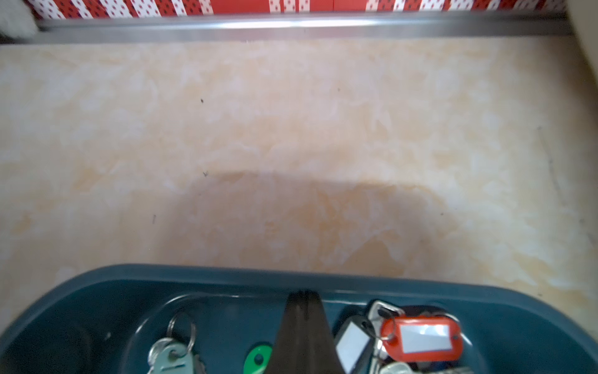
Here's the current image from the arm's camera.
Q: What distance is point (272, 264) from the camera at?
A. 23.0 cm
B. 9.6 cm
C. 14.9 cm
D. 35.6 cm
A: C
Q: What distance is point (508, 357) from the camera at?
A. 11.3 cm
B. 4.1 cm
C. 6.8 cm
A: A
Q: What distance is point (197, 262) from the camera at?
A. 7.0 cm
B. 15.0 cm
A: B
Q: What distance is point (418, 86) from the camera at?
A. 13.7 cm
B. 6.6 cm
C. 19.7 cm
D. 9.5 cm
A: C
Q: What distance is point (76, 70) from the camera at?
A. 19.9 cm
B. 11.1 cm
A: A
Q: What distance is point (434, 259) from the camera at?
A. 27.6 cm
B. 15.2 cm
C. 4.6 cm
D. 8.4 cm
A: B
